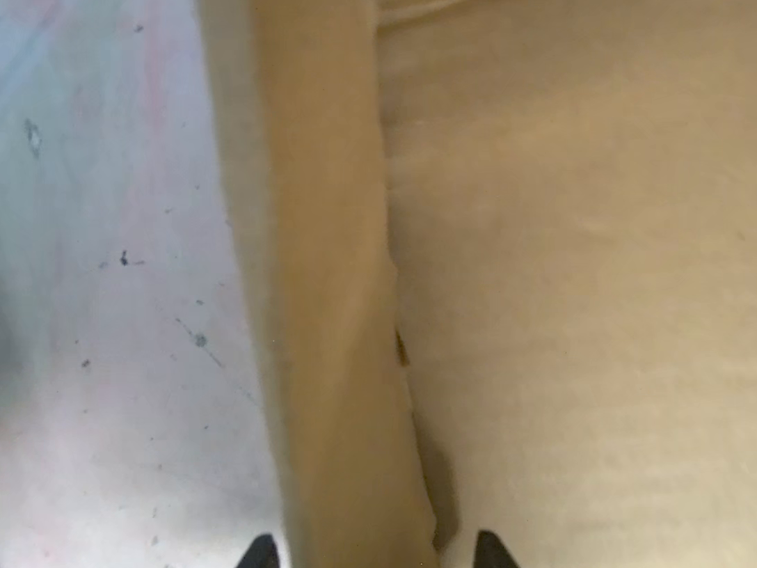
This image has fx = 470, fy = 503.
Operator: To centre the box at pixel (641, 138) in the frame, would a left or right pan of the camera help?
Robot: right
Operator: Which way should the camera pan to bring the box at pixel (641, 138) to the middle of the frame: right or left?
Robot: right
